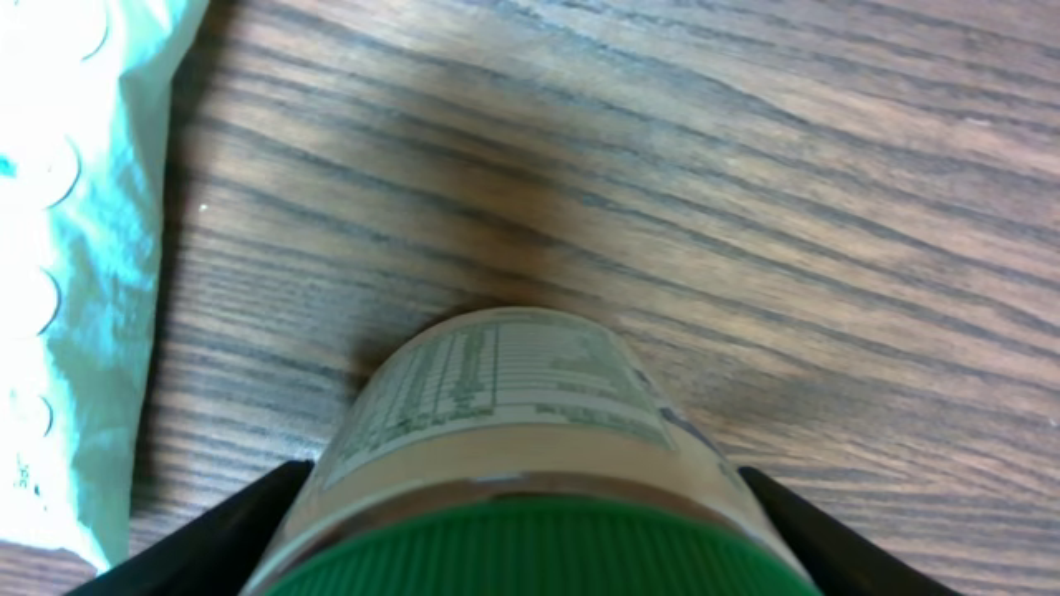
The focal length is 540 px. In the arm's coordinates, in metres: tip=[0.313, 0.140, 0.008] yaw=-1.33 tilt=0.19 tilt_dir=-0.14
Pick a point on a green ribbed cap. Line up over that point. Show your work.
Green ribbed cap: at (587, 547)
Going straight down, the gripper lands at: (519, 444)
Error right in the image ≈ 0.004 m
Error up in the image ≈ 0.021 m (measured parallel to the ground, though from here the point appears below the landing spot)
Image right, in the arm's axes = (cos(yaw), sin(yaw)) = (cos(-1.33), sin(-1.33)) = (0.238, -0.971)
Image up, in the arm's axes = (-sin(yaw), cos(yaw)) = (0.971, 0.238)
Move = error right × image right + error up × image up = 0.004 × (0.238, -0.971) + 0.021 × (0.971, 0.238) = (0.021, 0.001) m
Target = tip + move = (0.313, 0.140) + (0.021, 0.001) = (0.334, 0.141) m
Length of the move = √(0.021² + 0.001²) = 0.021 m
Lined up already (within 0.02 m)? 0.021 ≥ 0.02, so no
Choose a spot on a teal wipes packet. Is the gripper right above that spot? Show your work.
Teal wipes packet: at (90, 50)
Going straight down, the gripper lands at: (519, 444)
Error right in the image ≈ -0.056 m
Error up in the image ≈ 0.071 m
Image right, in the arm's axes = (cos(yaw), sin(yaw)) = (cos(-1.33), sin(-1.33)) = (0.238, -0.971)
Image up, in the arm's axes = (-sin(yaw), cos(yaw)) = (0.971, 0.238)
Move = error right × image right + error up × image up = -0.056 × (0.238, -0.971) + 0.071 × (0.971, 0.238) = (0.056, 0.071) m
Target = tip + move = (0.313, 0.140) + (0.056, 0.071) = (0.369, 0.211) m
Length of the move = √(0.056² + 0.071²) = 0.090 m
Lined up (within 0.02 m)? 0.090 ≥ 0.02, so no
